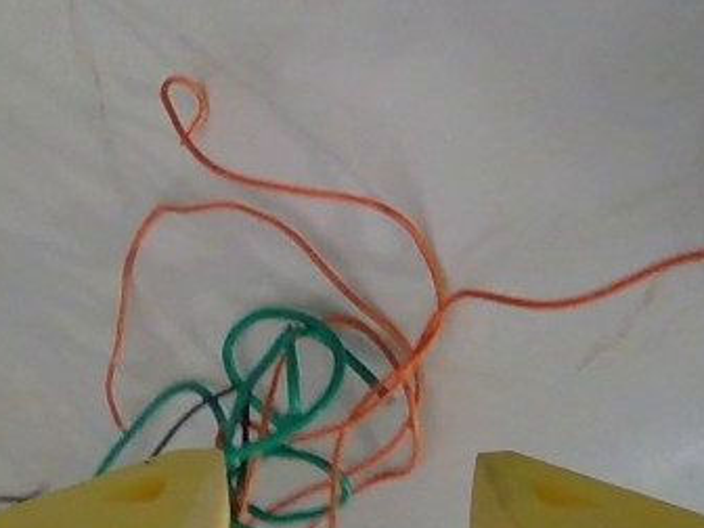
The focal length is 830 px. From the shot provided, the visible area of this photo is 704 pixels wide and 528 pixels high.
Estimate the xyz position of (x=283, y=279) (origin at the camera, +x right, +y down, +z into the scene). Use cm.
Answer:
(-1.8, 0.4, 22.0)

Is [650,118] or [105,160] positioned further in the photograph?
[105,160]

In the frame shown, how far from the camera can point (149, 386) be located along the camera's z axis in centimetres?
26.8

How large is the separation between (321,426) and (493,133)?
99mm

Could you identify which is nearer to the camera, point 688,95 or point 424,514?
point 688,95

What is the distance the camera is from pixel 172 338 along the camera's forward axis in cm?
25.3

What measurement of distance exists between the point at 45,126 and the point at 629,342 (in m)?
0.18

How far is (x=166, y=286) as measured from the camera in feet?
0.80

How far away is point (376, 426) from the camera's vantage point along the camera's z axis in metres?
0.22

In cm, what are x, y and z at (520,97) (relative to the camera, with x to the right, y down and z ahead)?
(3.5, -3.4, 16.7)

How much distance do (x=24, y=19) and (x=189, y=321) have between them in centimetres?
10.0

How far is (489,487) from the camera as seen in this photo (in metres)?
0.09

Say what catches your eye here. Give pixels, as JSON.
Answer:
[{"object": "cables", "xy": [304, 418]}]

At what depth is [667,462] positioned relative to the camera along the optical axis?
7.28 inches

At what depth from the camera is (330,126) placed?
193 mm

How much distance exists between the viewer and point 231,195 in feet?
0.71

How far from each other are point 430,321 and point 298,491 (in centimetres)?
8.1

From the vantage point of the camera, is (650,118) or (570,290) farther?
(570,290)
